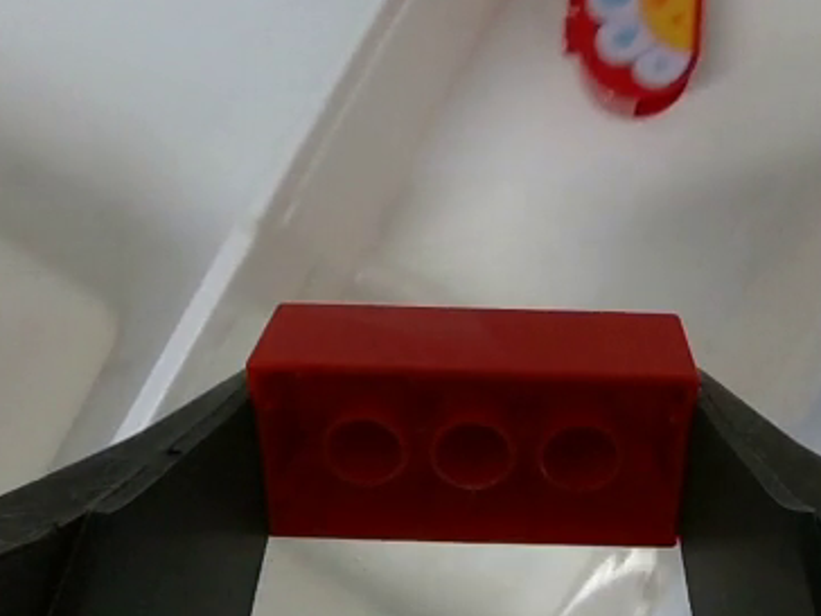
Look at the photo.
Judging by the image, how wide do you think the red lego near (x=411, y=423) is? 3.4 cm
Actual length of the red lego near (x=411, y=423), please. 6.2 cm
Tell me the distance from the viewpoint to the red lego near (x=411, y=423). 12.4 cm
